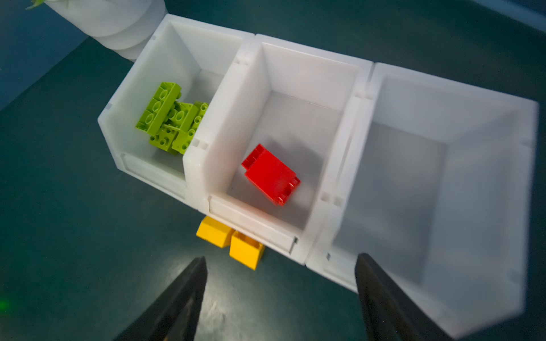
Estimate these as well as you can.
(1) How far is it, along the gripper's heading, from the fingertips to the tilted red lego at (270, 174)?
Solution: Along where the gripper points, the separation between its tips and the tilted red lego at (270, 174) is 11.4 centimetres.
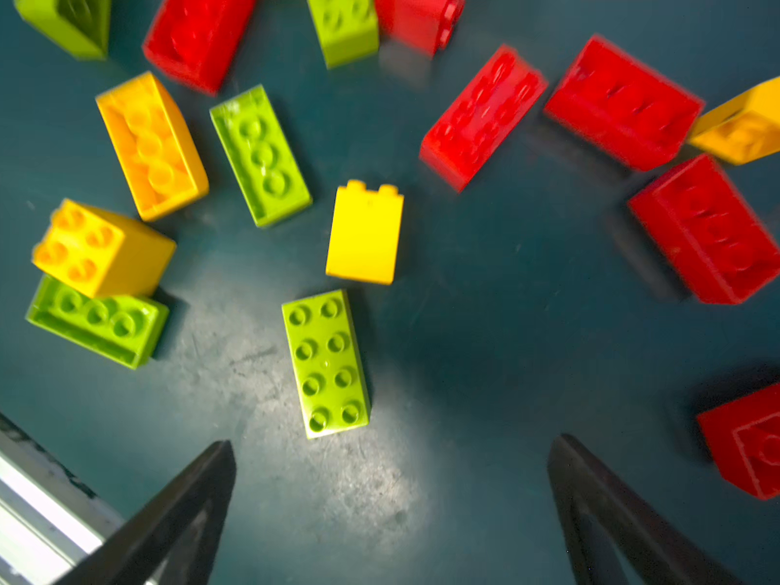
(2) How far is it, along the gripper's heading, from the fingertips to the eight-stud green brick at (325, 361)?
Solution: Along where the gripper points, the separation between its tips and the eight-stud green brick at (325, 361) is 6.5 centimetres.
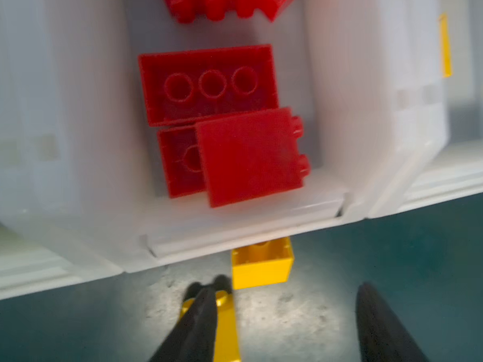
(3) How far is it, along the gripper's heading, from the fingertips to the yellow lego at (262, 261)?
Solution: Along where the gripper points, the separation between its tips and the yellow lego at (262, 261) is 3.7 centimetres.
